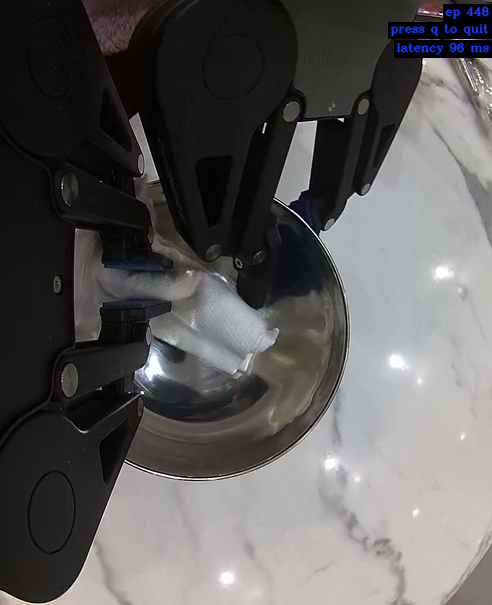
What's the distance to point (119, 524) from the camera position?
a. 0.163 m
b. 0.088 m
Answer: a.
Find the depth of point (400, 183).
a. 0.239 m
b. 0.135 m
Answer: a.
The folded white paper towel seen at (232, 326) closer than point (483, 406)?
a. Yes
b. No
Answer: a.
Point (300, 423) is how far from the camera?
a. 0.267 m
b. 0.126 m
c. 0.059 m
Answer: b.
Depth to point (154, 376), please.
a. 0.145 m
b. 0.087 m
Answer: a.
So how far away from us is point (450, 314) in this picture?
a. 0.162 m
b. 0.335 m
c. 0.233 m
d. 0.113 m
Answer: c.
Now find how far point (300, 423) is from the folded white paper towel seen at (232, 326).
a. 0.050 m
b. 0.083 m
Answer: a.
